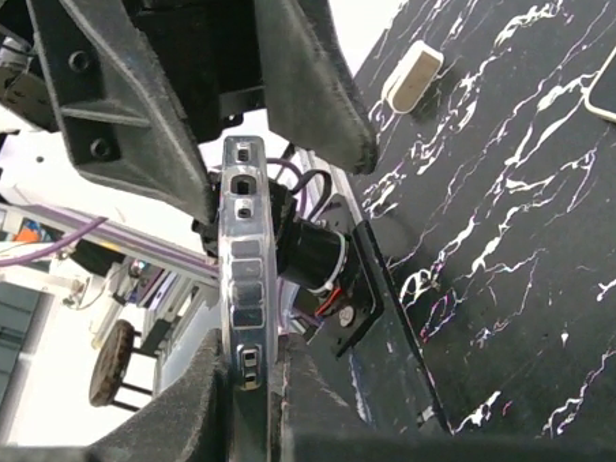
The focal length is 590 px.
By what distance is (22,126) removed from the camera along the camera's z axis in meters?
0.416

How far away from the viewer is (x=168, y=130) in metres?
0.161

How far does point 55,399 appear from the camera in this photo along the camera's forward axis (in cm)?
256.1

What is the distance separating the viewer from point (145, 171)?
18.9 cm

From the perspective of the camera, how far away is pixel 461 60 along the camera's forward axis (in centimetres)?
54.7

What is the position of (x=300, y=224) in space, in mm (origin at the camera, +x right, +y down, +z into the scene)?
(-8, -6, 562)

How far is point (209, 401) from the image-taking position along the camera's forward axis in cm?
9.3

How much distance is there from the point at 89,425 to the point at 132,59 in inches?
107.30

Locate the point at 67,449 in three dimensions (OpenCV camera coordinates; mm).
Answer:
(-14, 13, 33)

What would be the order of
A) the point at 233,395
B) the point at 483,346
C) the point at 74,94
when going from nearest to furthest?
the point at 233,395, the point at 74,94, the point at 483,346

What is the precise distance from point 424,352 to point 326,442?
410 millimetres

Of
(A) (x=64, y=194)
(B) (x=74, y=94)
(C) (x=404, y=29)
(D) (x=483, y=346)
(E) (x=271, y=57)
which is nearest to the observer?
(B) (x=74, y=94)

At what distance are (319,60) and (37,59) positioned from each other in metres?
0.193

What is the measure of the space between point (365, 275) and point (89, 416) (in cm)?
242.7

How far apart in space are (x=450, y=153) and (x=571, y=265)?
0.183 metres

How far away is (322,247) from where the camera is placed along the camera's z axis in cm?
56.2

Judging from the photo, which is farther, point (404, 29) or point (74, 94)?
point (404, 29)

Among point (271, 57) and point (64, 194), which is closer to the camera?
point (271, 57)

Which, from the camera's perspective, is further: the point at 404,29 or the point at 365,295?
the point at 404,29

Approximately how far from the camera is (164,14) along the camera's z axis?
0.214 meters

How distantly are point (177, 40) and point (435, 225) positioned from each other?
309 mm

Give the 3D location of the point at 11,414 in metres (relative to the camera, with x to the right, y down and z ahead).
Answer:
(-1.285, 0.796, 2.456)

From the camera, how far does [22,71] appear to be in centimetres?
31.5
